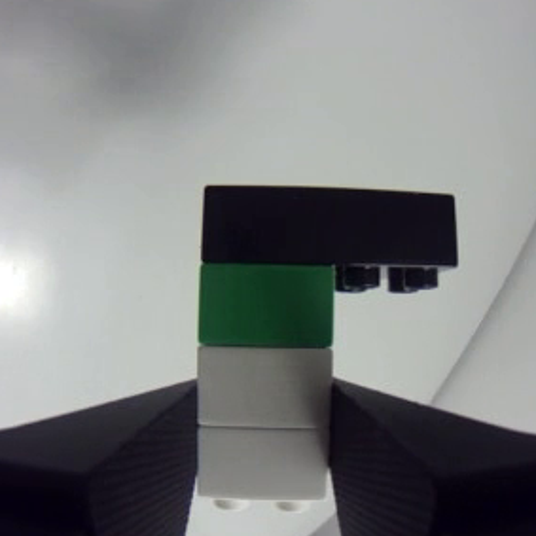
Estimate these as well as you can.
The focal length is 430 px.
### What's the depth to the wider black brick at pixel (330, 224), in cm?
10.3

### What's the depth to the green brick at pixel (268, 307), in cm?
10.3

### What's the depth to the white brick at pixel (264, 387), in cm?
10.1

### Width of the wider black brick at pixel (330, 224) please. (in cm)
1.8

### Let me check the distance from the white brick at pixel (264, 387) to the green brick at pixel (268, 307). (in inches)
0.8

